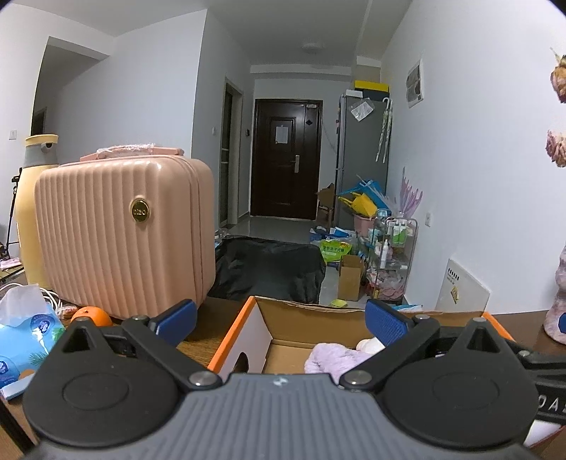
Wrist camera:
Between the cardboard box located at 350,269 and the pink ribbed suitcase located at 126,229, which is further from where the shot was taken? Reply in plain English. Of the pink ribbed suitcase located at 126,229 and the cardboard box located at 350,269, the one farther from the camera is the cardboard box.
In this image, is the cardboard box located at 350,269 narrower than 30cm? yes
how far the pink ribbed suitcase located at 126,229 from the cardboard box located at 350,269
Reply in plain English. The segment joining the pink ribbed suitcase located at 126,229 and the cardboard box located at 350,269 has a length of 182.2cm.
